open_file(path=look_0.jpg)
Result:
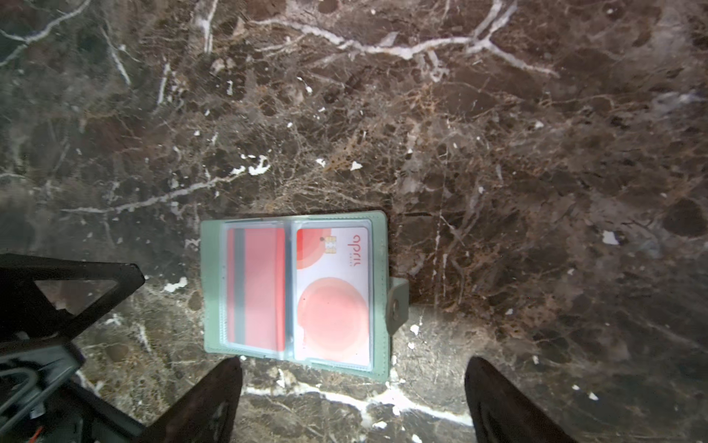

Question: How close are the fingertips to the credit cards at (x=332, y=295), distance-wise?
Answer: Distance is 8.1 cm.

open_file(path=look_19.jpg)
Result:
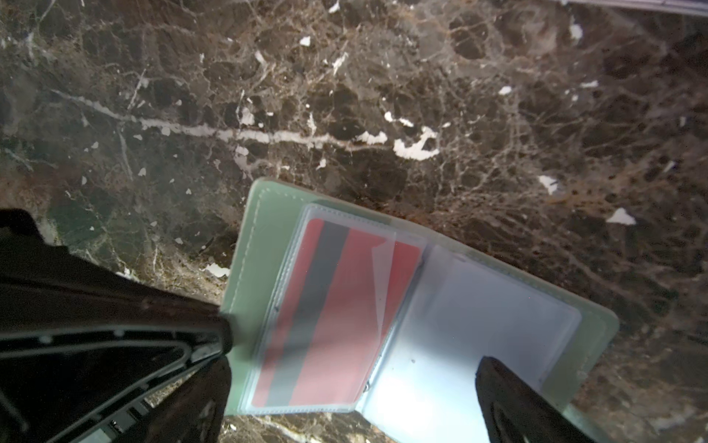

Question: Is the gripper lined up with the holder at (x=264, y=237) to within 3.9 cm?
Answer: No

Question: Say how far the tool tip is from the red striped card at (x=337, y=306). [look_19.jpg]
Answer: It measures 2.3 cm.

